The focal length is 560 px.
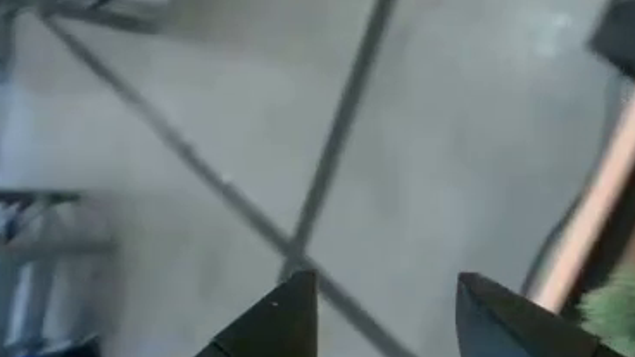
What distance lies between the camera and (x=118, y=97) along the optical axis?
9.890 ft

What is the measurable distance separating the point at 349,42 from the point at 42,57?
2.919 m

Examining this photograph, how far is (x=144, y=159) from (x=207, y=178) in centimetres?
58.8

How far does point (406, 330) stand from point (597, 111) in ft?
2.549

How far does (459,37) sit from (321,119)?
1.846 ft

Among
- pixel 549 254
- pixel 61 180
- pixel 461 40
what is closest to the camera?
pixel 549 254

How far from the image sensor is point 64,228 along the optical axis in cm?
332.1

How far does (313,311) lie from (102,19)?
2.814m

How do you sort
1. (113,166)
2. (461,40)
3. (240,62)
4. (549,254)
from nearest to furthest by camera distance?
(549,254) → (461,40) → (240,62) → (113,166)

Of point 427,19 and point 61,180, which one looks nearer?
point 427,19

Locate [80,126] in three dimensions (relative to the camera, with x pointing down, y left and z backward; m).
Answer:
(-0.307, 1.416, -3.401)

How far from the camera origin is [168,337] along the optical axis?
259.2 centimetres

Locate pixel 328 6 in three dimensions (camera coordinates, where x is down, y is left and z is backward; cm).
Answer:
(-56.5, -3.9, -185.7)

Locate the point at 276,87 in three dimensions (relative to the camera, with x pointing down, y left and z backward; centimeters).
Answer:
(-33.0, 14.5, -205.0)

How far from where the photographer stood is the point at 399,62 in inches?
64.11

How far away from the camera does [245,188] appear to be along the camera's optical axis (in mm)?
2171

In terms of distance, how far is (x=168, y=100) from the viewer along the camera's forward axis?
2.631 metres

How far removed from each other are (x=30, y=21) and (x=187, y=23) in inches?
85.75

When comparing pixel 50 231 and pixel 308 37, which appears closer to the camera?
pixel 308 37

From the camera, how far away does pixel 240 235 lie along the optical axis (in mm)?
2192

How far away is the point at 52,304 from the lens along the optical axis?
133.77 inches

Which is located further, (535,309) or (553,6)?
(553,6)

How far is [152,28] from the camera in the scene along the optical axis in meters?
2.748
